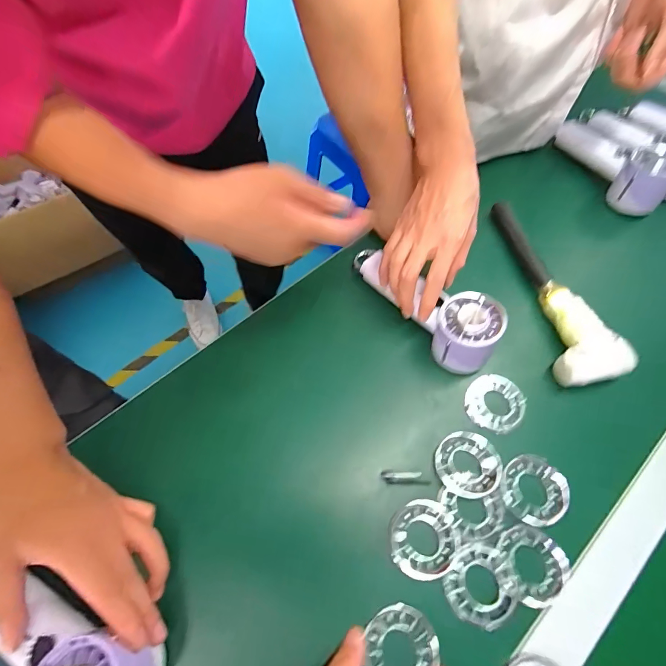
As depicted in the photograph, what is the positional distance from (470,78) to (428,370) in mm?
363

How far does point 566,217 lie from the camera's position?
565mm

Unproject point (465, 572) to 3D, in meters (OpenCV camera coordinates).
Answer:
(0.114, 0.206, 0.309)

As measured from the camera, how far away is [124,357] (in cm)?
111.4

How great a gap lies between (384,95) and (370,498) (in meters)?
0.414

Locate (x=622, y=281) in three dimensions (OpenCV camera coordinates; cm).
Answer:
(45.2, -8.0, 55.9)

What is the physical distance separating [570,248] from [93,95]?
68.0 centimetres

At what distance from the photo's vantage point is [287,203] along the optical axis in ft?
0.973

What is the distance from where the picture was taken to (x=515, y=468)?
1.160 ft

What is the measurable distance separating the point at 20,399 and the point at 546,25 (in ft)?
2.176

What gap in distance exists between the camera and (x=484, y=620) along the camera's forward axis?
0.292 m

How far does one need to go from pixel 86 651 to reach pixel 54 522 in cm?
9.0

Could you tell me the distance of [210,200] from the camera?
28.8 centimetres

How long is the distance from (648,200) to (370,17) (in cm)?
44.5

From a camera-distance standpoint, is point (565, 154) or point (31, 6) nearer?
point (31, 6)

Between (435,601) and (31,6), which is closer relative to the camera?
(31,6)

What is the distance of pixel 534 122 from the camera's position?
20.15 inches

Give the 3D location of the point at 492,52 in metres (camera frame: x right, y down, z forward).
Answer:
(0.182, -0.320, 0.410)

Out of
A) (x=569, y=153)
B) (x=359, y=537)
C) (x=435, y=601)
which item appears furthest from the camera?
(x=569, y=153)

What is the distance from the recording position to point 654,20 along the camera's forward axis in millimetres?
440

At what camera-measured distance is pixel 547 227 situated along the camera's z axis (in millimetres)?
583

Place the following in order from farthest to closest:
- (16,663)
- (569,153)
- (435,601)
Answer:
(569,153)
(435,601)
(16,663)

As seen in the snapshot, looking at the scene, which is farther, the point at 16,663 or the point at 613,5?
the point at 613,5
